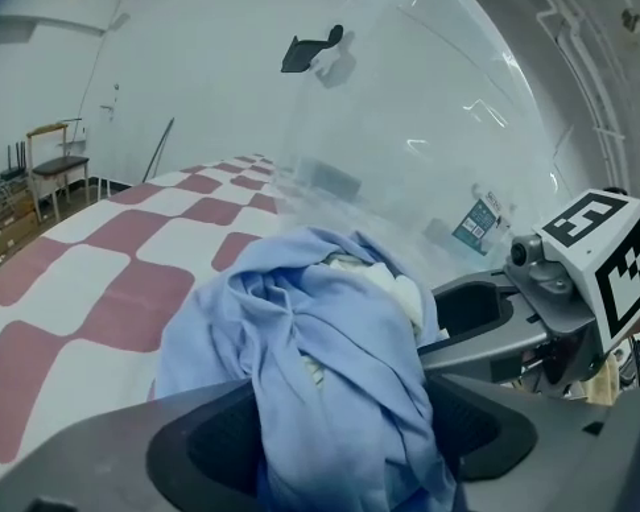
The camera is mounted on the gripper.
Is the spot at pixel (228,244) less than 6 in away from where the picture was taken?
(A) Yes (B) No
(B)

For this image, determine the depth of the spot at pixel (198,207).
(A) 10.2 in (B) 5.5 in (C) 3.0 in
(A)

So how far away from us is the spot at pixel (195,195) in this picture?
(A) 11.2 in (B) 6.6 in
(A)

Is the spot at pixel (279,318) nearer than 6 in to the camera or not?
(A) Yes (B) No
(A)

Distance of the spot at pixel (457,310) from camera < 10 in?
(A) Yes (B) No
(A)

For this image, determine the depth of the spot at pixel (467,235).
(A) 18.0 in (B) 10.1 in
(B)

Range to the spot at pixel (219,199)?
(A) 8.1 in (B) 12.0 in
(B)

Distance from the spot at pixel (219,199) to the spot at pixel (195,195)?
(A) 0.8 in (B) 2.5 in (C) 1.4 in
(C)

